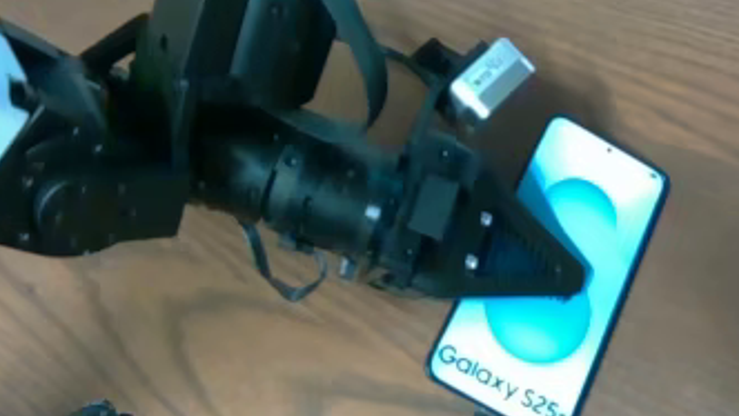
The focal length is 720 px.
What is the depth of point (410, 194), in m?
0.306
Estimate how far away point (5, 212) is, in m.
0.240
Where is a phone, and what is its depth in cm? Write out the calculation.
Pixel: (521, 345)
Edges: (492, 409), (622, 149)
Size in the image = √((622 − 492)² + (409 − 149)²) = 291 px
True size ≈ 14.7 cm
Depth = focal length × true size ÷ size in the image = 720 × 14.7 ÷ 291 = 36.4 cm
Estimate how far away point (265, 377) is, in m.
0.396
